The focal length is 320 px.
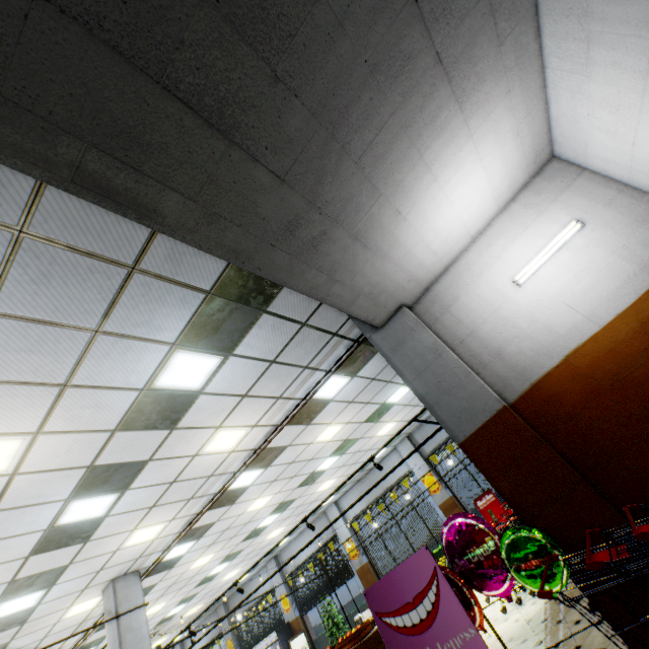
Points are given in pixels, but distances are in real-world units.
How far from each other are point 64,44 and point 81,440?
480 centimetres

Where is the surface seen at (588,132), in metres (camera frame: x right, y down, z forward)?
(2.65, -1.93, 3.26)

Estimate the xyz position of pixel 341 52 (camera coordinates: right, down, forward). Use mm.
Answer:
(106, -1729, 2061)

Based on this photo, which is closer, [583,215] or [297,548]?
[583,215]

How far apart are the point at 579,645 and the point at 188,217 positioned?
618cm

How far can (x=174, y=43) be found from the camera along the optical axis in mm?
1650

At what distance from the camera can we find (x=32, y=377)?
357 centimetres

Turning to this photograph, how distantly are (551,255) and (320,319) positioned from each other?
3.30 m

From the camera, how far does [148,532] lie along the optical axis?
7660mm

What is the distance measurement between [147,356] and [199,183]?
9.28ft

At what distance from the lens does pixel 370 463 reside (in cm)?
1452

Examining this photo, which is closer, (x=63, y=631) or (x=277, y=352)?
(x=277, y=352)

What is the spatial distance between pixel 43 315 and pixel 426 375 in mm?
4233

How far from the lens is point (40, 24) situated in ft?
4.60

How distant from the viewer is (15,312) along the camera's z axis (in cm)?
304

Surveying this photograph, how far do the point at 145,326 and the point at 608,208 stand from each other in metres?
5.41

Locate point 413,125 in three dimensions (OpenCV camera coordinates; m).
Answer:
(0.74, -1.65, 2.69)

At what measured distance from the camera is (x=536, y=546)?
2.74 metres

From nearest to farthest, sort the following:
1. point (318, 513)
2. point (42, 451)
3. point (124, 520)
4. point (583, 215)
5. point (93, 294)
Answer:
point (93, 294) < point (583, 215) < point (42, 451) < point (124, 520) < point (318, 513)

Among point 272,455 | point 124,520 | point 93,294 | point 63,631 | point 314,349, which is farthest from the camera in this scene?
point 63,631

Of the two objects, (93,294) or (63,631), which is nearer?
(93,294)

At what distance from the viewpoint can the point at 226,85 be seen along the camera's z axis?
188 centimetres

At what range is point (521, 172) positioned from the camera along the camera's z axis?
3.91 meters
